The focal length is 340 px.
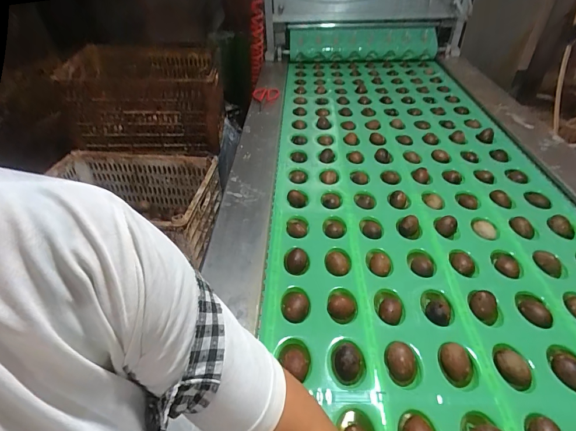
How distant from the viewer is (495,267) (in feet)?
2.146

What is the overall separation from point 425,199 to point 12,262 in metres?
0.812

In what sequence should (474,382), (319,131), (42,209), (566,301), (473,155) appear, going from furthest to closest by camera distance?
(319,131) → (473,155) → (566,301) → (474,382) → (42,209)

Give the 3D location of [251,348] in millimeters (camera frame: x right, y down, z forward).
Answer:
(-31, 113, 286)

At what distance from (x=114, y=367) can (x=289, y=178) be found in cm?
75.0

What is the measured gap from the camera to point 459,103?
132.2 centimetres

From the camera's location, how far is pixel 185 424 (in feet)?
1.297

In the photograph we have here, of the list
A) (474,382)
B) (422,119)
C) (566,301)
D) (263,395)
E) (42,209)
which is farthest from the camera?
(422,119)

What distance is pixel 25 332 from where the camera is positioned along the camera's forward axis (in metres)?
0.168

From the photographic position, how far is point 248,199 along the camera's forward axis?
31.21 inches

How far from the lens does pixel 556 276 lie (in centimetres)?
63.9

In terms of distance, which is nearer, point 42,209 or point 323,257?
point 42,209

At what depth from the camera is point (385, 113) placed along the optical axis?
130.2 centimetres

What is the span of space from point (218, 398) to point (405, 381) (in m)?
0.341

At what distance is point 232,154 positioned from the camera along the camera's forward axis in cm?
134.7

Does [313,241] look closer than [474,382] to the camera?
No

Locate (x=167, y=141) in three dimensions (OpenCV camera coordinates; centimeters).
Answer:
(-39.8, -24.6, 111.1)

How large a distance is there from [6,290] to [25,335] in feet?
0.080

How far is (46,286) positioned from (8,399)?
0.057 m

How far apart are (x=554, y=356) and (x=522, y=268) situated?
0.608 ft

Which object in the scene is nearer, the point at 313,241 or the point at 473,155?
the point at 313,241

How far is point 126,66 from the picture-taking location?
4.122 ft

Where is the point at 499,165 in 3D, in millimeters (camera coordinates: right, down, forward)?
(601, -143, 954)
